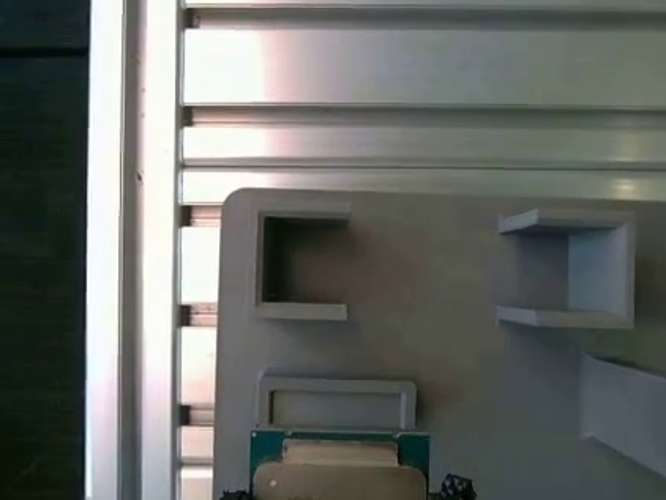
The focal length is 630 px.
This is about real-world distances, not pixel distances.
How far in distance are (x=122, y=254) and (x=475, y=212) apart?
140 millimetres

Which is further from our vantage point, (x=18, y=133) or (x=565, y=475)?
(x=18, y=133)

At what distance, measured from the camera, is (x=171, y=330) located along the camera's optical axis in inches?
9.72

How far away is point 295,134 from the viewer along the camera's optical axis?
0.825 ft

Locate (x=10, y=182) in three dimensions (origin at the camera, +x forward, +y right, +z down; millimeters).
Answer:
(1067, -566, -119)

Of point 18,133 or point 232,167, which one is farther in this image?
point 18,133

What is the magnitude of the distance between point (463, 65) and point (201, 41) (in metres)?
0.106

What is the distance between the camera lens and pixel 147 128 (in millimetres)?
250

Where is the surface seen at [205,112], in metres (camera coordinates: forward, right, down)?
(0.253, -0.052, -0.056)

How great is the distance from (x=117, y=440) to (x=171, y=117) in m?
0.131

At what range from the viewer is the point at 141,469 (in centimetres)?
24.8

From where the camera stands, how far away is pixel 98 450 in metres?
0.244

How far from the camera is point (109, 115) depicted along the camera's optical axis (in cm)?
24.7

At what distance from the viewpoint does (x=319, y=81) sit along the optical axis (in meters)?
0.252

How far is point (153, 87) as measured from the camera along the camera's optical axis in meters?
0.250

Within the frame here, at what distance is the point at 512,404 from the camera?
0.244 metres

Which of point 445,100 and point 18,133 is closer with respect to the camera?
point 445,100

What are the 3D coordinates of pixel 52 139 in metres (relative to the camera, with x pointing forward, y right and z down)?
(1.074, -0.492, -0.194)

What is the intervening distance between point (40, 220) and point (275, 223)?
0.979 m

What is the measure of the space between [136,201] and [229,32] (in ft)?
0.255

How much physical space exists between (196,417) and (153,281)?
5.7 cm
